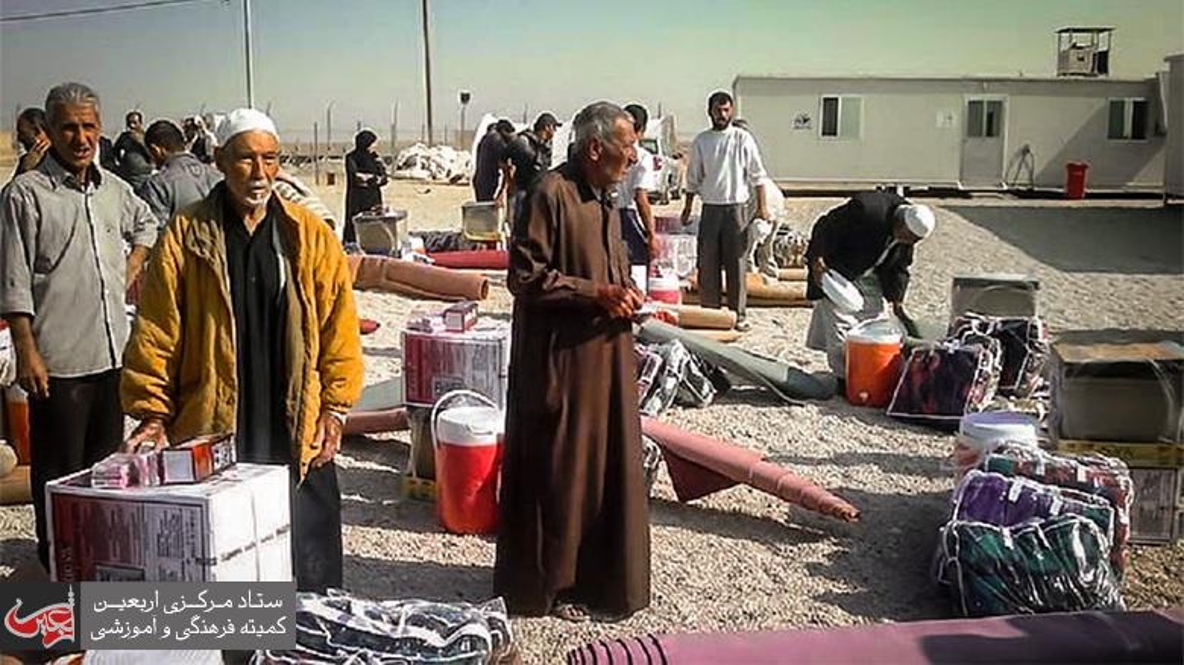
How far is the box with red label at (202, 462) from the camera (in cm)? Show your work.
Opposite edges: (160, 467), (235, 453)
Physical size: about 21.0 cm
Size in the image = sqrt((235 - 160)^2 + (467 - 453)^2) = 76 px
Focal length: about 1240 px
Depth = focal length * physical size / size in the image = 1240 * 21.0 / 76 = 342.6 cm
